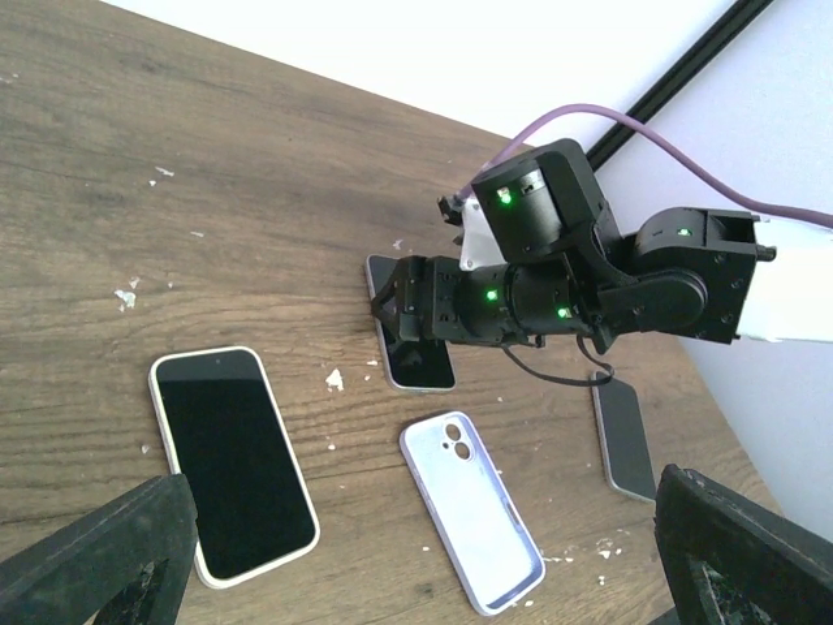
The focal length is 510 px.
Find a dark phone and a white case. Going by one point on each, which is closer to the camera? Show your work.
Dark phone: pixel (622, 442), depth: about 56.4 cm
White case: pixel (490, 546), depth: about 40.3 cm
Compare the depths: 40.3 < 56.4
Closer to the camera: white case
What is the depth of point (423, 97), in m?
0.757
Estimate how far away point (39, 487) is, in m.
0.275
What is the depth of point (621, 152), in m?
0.960
